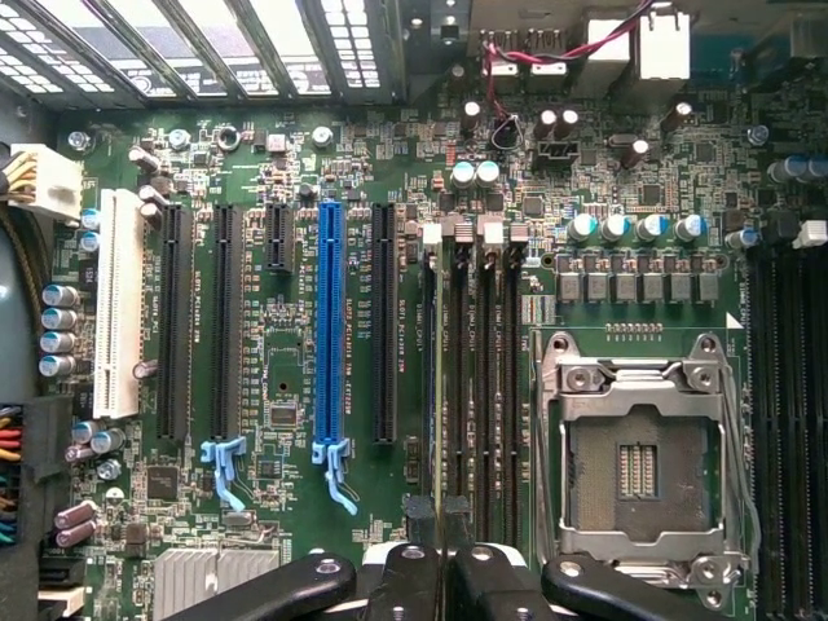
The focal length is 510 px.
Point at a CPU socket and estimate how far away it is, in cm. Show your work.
Position in the image: (641, 453)
Opposite edges: (549, 470), (727, 470)
Apparent size = 727 - 549 = 178 px
Real size ≈ 6.7 cm
Distance = focal length × real size / apparent size = 510 × 6.7 / 178 = 19.2 cm
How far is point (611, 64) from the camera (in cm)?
17.6
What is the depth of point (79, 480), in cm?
20.0
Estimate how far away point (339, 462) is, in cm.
19.0
